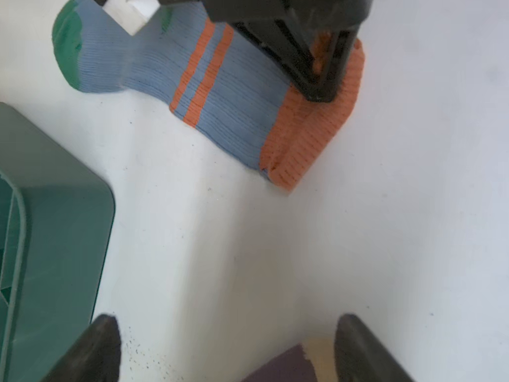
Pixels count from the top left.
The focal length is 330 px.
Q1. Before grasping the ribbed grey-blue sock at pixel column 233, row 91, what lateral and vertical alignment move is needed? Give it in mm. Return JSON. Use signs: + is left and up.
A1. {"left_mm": -5, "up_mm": 20}

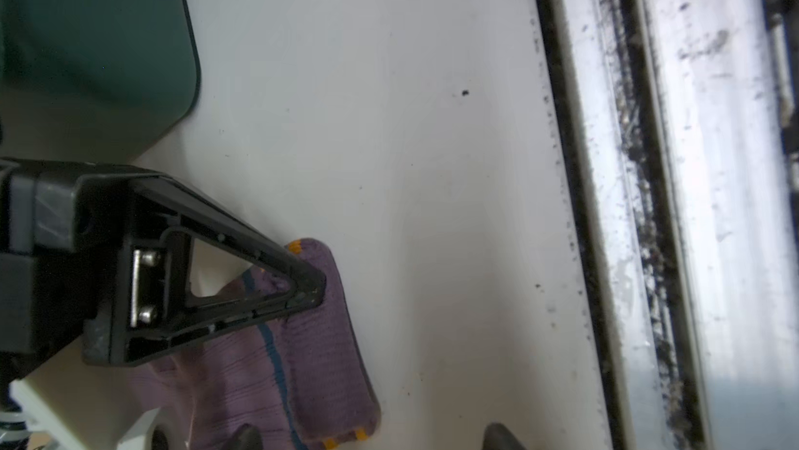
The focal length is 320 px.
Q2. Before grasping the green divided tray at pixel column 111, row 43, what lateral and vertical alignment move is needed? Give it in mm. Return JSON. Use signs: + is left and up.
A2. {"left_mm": 120, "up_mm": 104}

